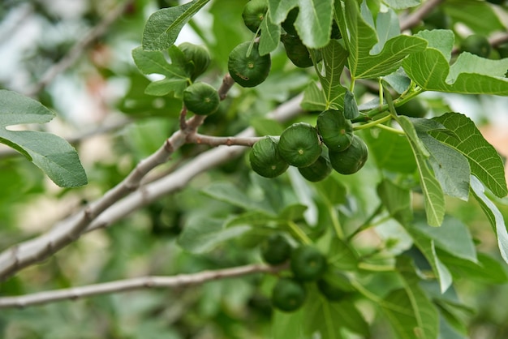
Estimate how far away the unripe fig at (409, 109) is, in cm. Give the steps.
Opposite edges: (395, 110), (426, 110)
True span ≈ 2.8 cm
Apparent span = 426 - 395 = 31 px
Focal length ≈ 1670 px
Depth = focal length × true span / apparent span = 1670 × 2.8 / 31 = 150.8 cm
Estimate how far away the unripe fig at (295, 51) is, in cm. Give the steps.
Opposite edges: (289, 34), (302, 68)
True span ≈ 2.7 cm
Apparent span = √((302 - 289)² + (68 - 34)²) = 36 px
Depth = focal length × true span / apparent span = 1670 × 2.7 / 36 = 125.2 cm
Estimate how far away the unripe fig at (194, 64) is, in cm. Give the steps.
Opposite edges: (182, 42), (195, 79)
True span ≈ 3.1 cm
Apparent span = √((195 - 182)² + (79 - 42)²) = 39 px
Depth = focal length × true span / apparent span = 1670 × 3.1 / 39 = 132.7 cm
